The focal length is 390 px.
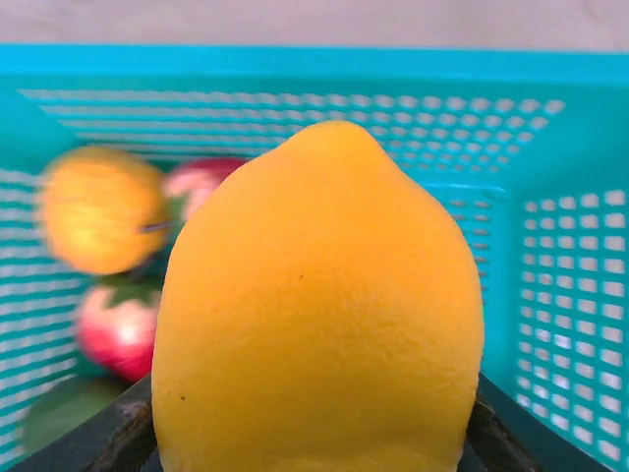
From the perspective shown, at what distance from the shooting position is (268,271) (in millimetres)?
65

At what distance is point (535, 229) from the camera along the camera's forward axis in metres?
0.230

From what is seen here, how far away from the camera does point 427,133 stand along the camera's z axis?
195 mm

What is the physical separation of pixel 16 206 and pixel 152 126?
0.313 ft

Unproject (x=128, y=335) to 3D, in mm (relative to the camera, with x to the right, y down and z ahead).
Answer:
(-104, 58, 217)

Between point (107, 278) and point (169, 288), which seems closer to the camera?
point (169, 288)

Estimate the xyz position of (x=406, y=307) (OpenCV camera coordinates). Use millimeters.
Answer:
(16, 13, 66)

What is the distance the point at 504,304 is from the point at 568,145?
10.8cm

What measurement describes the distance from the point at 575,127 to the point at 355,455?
174mm

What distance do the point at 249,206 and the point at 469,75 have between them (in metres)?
0.122

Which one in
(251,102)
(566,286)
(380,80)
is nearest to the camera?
(380,80)

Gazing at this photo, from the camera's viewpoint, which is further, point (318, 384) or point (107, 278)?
point (107, 278)

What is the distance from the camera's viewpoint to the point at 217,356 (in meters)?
0.065

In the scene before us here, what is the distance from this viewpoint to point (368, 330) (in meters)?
0.065

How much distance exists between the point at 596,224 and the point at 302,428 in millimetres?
192

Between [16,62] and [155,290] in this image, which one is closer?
[16,62]

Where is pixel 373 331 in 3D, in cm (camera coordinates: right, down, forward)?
(1.0, 1.6, 6.5)

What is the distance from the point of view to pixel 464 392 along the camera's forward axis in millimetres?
70

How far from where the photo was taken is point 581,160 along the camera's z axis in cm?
18.9

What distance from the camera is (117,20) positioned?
0.276m

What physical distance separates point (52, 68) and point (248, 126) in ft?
0.288

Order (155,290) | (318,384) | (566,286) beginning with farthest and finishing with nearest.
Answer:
(155,290) → (566,286) → (318,384)

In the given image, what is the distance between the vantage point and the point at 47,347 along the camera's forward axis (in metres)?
0.241
